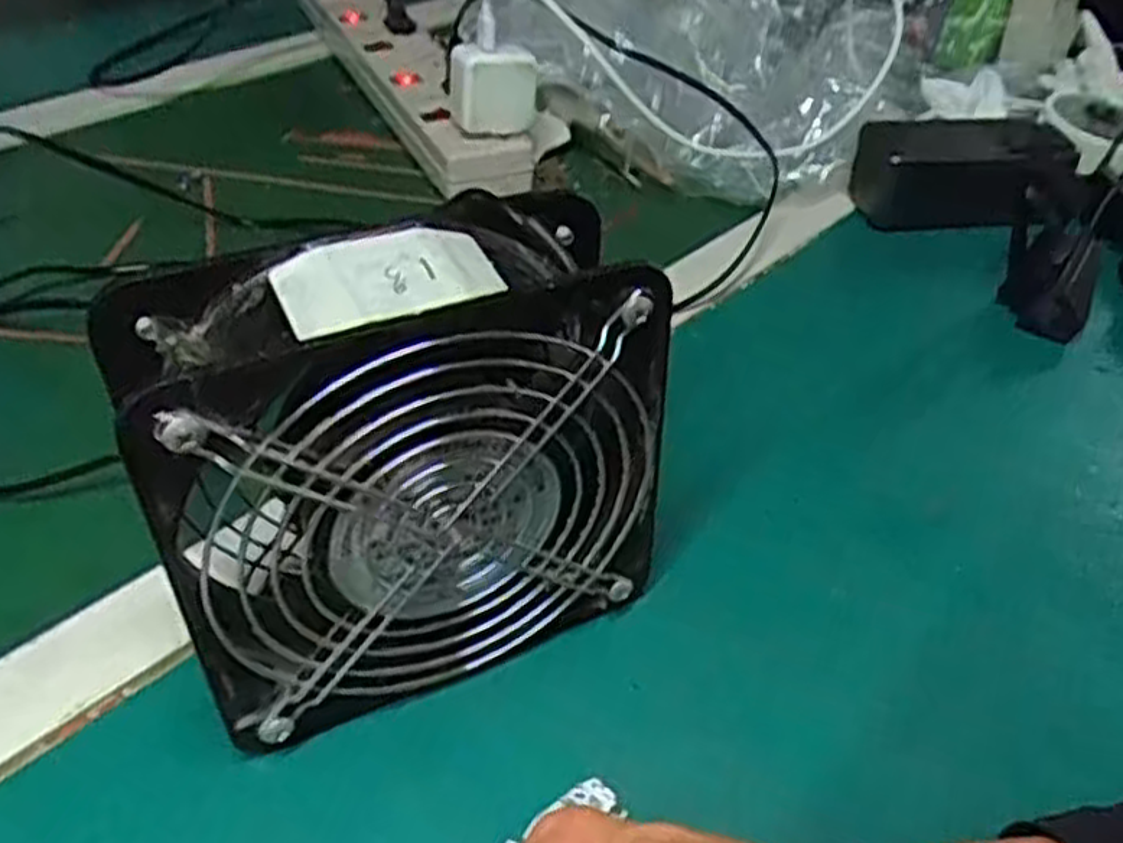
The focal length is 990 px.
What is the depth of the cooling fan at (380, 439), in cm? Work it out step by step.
Endpoints: (116, 447), (672, 295)
Real span ≈ 18.0 cm
Apparent span = √((672 − 116)² + (447 − 295)²) = 576 px
Distance from the camera = focal length × real span / apparent span = 990 × 18.0 / 576 = 30.9 cm
